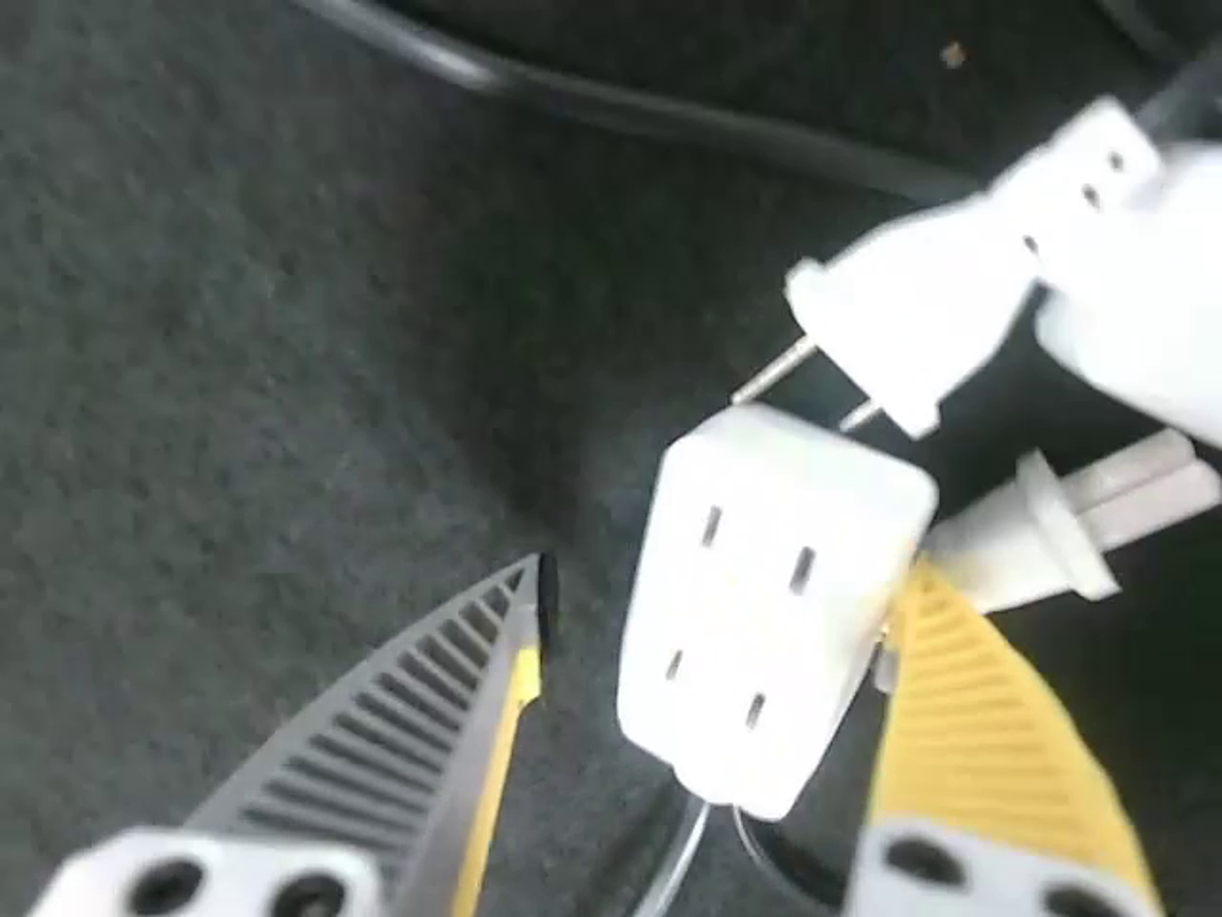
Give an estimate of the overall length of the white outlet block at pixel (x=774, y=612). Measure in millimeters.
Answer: approximately 55 millimeters
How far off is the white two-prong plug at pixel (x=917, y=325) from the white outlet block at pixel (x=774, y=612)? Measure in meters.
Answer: approximately 0.041 meters
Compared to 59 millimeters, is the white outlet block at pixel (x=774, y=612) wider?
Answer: no
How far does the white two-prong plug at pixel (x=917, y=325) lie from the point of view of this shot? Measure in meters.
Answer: approximately 0.103 meters
